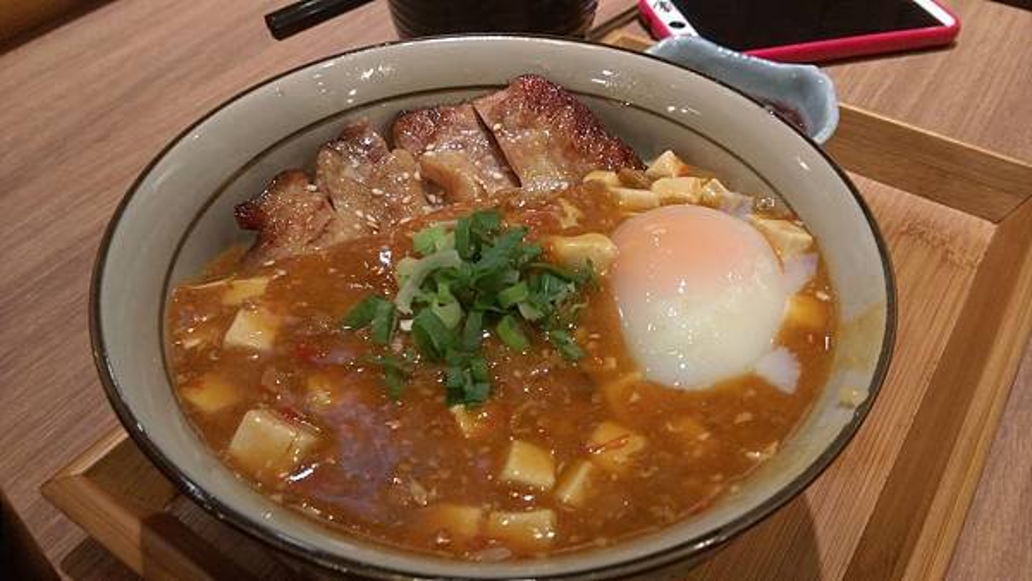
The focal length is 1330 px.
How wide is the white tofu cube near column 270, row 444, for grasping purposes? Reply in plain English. The breadth of the white tofu cube near column 270, row 444 is about 2.0 cm.
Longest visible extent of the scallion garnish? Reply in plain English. Along its longest axis, the scallion garnish measures 6.3 cm.
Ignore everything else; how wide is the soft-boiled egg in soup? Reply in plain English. The real width of the soft-boiled egg in soup is roughly 4.4 cm.
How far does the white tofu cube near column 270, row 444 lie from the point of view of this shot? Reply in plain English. From where the picture was taken, the white tofu cube near column 270, row 444 is about 30.2 cm away.
